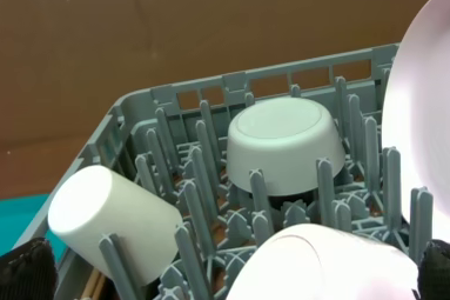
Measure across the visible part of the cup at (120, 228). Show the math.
True span ~ 10.3 cm
Edges: (58, 192), (171, 259)
Span in the image = sqrt((171 - 58)**2 + (259 - 192)**2) = 131 px
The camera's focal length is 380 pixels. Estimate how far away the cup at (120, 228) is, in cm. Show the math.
Depth = focal length * true span / span in the image = 380 * 10.3 / 131 = 29.9 cm
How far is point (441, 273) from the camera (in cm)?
8.6
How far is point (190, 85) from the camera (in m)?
0.483
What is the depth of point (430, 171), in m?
0.309
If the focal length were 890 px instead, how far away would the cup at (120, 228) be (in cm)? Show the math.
Depth = focal length * true span / span in the image = 890 * 10.3 / 131 = 70.0 cm
